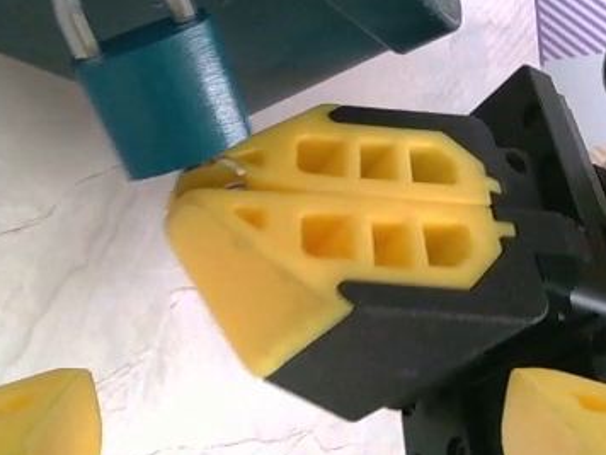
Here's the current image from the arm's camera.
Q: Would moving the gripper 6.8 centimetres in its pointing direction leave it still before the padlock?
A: No
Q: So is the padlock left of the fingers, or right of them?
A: Left
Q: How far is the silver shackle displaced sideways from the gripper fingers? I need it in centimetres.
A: Left: 3.8 centimetres
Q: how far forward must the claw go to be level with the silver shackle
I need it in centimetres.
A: 4.0 centimetres
